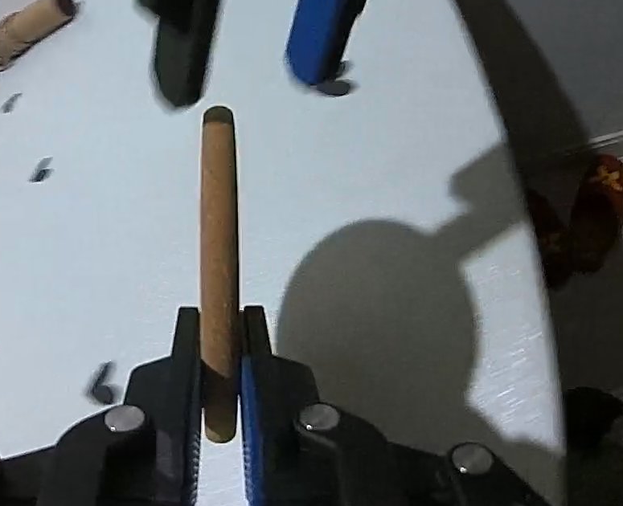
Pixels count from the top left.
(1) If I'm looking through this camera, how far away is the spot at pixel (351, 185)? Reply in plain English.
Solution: 231 millimeters from the camera.
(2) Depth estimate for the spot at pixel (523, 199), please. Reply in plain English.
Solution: Close to 194 millimeters.
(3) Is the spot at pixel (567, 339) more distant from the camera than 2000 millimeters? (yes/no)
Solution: no
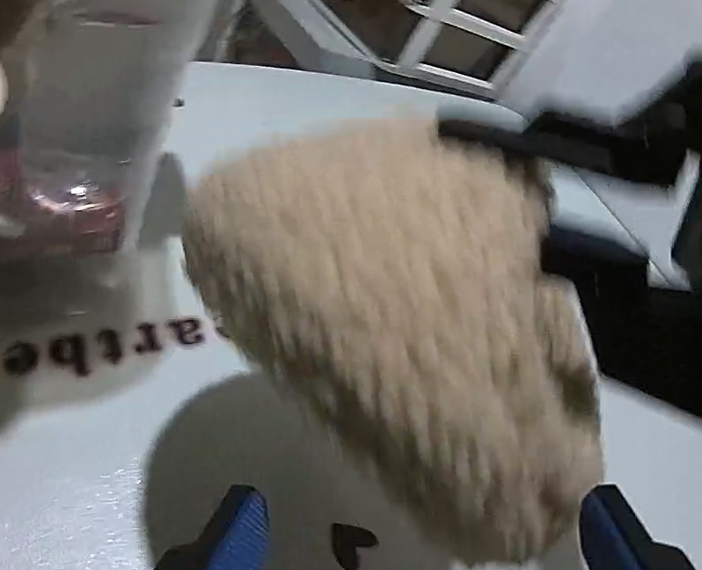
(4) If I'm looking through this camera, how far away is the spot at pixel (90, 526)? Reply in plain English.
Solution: 206 millimeters from the camera.
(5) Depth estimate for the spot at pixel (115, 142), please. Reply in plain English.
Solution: Close to 219 millimeters.
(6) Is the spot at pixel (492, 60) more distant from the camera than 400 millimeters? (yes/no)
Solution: yes
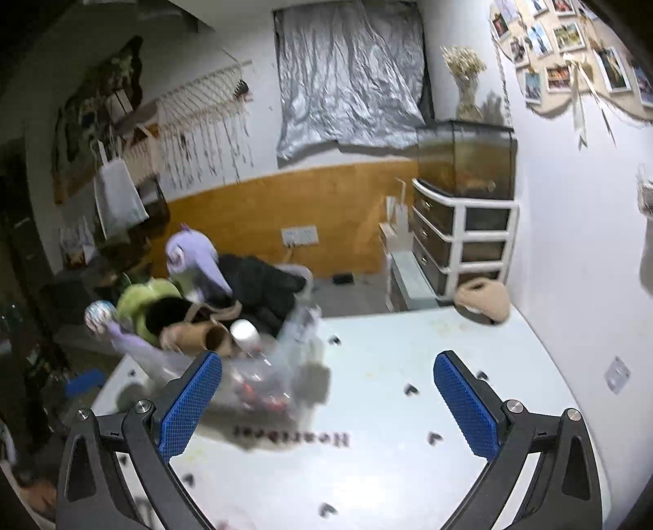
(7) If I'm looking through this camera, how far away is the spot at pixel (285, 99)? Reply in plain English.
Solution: 871 millimeters from the camera.
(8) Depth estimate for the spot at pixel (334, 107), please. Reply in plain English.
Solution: Close to 911 millimeters.
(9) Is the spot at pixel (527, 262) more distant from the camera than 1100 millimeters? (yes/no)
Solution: no
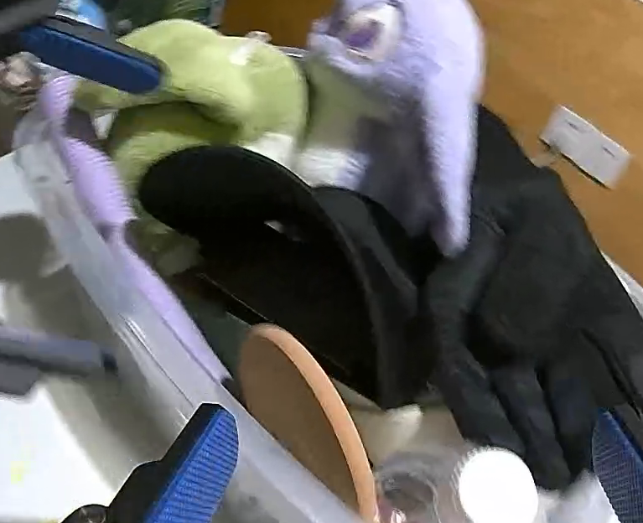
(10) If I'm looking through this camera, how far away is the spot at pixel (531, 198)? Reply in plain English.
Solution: 291 millimeters from the camera.
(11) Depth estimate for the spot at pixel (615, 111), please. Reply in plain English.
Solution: Close to 825 millimeters.
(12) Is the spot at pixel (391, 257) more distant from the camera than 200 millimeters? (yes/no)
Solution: yes
